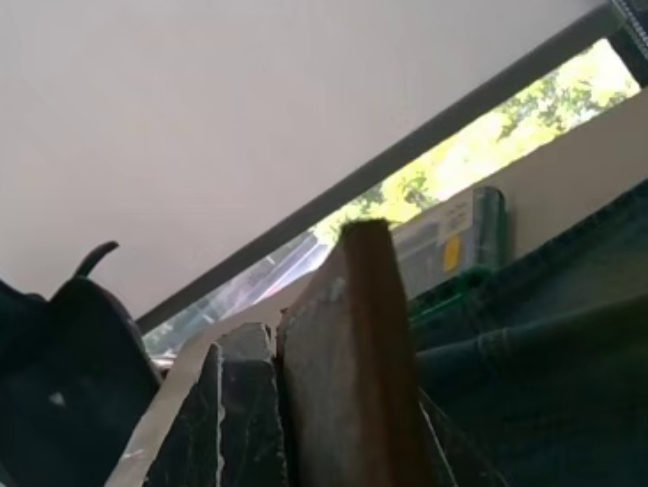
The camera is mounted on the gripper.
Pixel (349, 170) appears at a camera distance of 84 centimetres.
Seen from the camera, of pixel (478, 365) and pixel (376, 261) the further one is pixel (478, 365).
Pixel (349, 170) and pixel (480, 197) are 28 centimetres apart.
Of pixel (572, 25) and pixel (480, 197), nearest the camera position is pixel (480, 197).
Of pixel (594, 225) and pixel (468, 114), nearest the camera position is pixel (594, 225).
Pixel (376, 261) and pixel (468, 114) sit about 72 centimetres from each other.
